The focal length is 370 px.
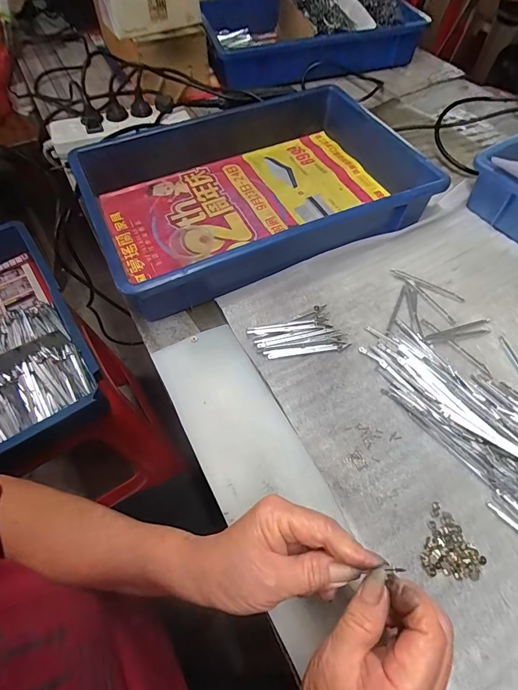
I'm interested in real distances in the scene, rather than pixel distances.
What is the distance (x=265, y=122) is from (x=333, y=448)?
1.645 ft

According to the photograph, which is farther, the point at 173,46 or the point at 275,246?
the point at 173,46

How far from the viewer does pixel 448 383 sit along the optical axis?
0.383 m

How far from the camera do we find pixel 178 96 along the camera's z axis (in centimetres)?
65.7

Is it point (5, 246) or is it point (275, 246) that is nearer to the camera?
point (275, 246)

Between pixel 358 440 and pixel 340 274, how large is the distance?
0.712ft

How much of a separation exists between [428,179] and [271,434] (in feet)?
1.220

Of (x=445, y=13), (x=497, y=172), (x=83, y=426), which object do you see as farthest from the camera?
(x=445, y=13)

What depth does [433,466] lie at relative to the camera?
1.149 feet

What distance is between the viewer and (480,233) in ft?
1.708

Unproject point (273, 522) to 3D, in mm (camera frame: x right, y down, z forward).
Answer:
(9, 112, 233)

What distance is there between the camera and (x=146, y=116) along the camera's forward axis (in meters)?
0.608

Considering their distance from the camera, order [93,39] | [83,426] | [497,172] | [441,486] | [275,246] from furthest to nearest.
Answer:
[93,39] → [83,426] → [497,172] → [275,246] → [441,486]

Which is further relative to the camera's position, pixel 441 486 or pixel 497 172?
pixel 497 172

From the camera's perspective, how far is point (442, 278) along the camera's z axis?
47.5 cm

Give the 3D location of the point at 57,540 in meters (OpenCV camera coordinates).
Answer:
(-0.143, 0.139, 0.263)

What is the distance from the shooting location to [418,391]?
0.380 m

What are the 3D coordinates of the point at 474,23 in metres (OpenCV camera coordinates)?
(0.823, -1.231, 1.420)

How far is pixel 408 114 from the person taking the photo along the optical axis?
0.698 m

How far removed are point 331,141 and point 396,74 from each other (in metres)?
0.295

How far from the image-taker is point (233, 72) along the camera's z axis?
2.223 ft

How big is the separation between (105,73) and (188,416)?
701 mm

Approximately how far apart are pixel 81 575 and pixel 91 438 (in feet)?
1.264
